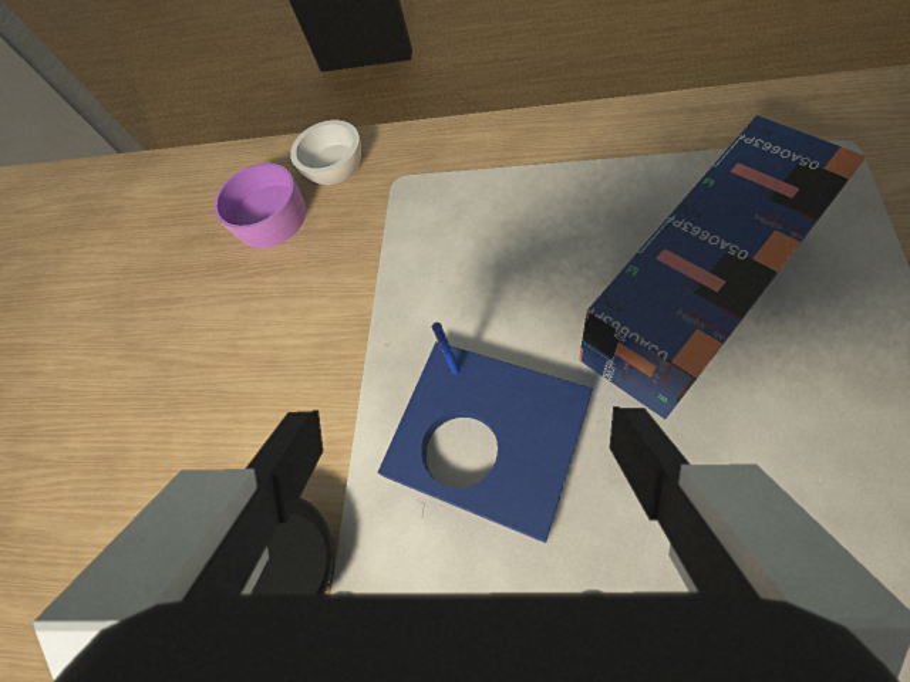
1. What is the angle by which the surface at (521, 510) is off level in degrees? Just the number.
0
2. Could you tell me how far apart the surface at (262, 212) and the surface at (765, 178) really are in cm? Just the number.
30.6
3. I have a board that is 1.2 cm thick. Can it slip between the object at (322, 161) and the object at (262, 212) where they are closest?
nope
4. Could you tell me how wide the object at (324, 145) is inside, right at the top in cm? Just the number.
4.3
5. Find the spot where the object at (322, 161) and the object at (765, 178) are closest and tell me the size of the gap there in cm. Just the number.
20.8
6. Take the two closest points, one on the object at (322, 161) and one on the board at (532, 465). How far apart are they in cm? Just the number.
15.3
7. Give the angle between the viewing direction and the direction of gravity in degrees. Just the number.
27
